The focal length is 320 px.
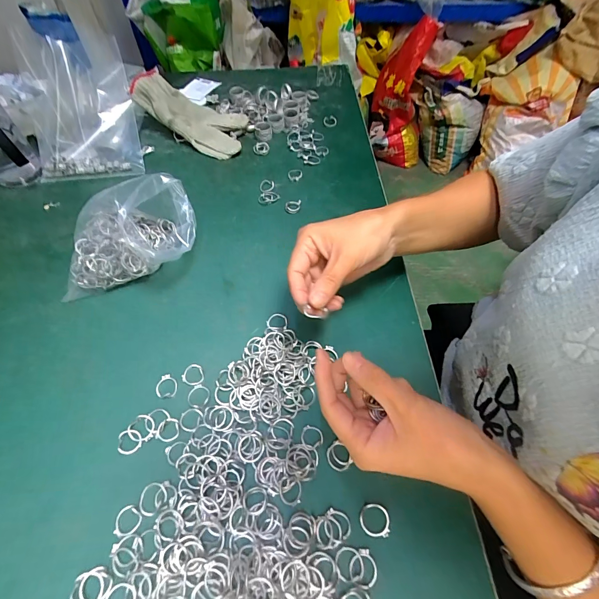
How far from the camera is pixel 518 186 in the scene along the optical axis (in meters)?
0.307

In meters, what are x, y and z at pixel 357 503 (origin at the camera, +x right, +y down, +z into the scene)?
(0.046, 0.162, 0.257)

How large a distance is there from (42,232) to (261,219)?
28.1 centimetres

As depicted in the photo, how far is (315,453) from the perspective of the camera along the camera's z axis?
27.8 centimetres

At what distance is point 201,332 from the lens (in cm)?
34.4

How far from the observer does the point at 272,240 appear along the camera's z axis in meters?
0.410

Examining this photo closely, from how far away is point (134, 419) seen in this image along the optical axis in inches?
11.50

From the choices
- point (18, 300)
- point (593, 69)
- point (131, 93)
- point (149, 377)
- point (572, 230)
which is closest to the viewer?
point (572, 230)

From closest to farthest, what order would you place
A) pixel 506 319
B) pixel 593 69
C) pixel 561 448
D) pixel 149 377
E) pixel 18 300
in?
pixel 561 448 → pixel 506 319 → pixel 149 377 → pixel 18 300 → pixel 593 69

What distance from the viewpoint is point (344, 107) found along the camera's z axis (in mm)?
564

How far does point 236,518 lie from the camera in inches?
9.92

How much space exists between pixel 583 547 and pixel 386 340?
197mm

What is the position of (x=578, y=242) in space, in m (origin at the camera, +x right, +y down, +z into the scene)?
(0.184, -0.038, 0.213)

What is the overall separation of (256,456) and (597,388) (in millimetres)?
241

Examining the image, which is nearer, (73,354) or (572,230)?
(572,230)

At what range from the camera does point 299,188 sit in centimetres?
46.1

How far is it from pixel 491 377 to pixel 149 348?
31.8 cm

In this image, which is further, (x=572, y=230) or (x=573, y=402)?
(x=572, y=230)

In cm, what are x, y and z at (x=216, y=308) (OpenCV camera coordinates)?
(-9.3, 1.1, 36.1)

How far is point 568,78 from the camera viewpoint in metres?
1.269

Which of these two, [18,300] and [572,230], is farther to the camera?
[18,300]

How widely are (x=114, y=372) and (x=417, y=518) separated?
0.297 meters

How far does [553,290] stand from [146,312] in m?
0.366
